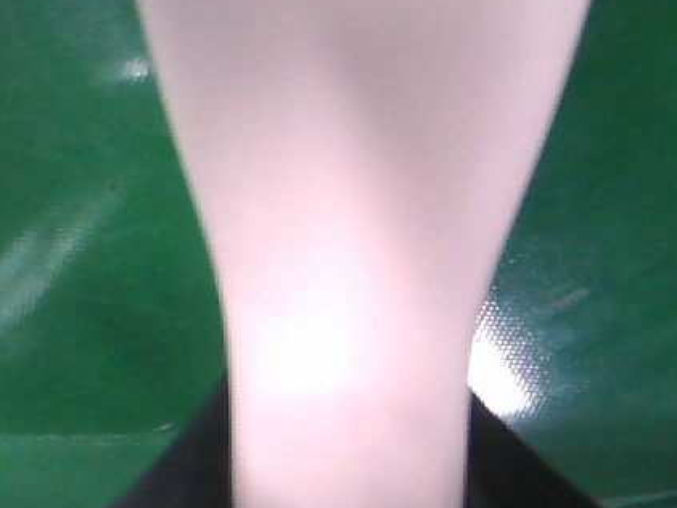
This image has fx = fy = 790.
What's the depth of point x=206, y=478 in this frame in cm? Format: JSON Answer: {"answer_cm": 8}
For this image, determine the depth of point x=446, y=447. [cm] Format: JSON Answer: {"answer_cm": 8}
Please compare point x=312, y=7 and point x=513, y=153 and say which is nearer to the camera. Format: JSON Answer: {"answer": "point x=312, y=7"}
